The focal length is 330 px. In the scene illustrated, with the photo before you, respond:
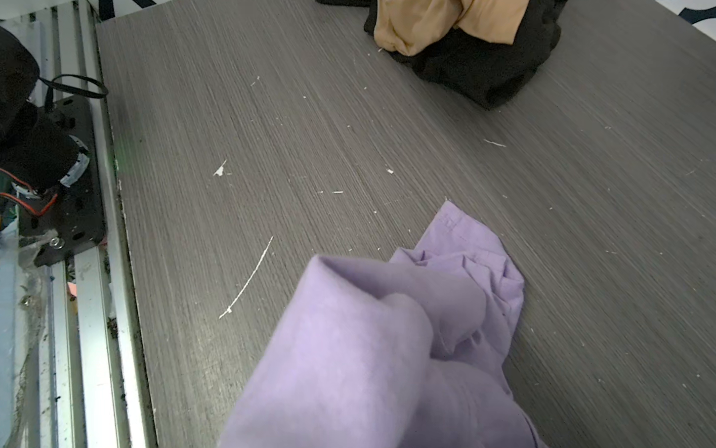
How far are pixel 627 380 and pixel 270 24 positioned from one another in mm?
527

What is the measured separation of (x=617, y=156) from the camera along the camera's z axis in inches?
13.30

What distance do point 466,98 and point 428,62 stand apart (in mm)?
59

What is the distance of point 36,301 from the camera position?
0.291 metres

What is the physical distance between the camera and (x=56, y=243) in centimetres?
30.1

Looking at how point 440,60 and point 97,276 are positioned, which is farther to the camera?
point 440,60

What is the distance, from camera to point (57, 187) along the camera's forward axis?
32.6 centimetres

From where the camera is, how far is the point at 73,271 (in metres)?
0.311

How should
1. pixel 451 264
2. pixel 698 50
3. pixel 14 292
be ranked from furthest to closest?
pixel 698 50 > pixel 14 292 > pixel 451 264

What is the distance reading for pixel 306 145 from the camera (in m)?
0.358

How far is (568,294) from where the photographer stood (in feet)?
0.922

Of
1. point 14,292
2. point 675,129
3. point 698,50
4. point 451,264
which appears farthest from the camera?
point 698,50

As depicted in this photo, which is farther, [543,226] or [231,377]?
[543,226]

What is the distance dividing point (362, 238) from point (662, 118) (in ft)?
1.151

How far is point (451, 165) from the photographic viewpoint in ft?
1.116

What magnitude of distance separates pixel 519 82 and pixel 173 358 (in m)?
0.417

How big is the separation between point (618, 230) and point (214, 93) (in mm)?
449

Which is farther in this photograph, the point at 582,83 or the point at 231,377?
the point at 582,83

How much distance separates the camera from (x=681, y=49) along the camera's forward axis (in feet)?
1.314

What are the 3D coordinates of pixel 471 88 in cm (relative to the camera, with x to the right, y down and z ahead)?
(11.4, -12.9, 33.2)

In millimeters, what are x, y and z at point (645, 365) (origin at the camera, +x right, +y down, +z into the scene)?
(219, 100, 258)

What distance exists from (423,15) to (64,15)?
1.705ft

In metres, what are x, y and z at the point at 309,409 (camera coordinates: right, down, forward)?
(-0.011, 0.038, 0.074)
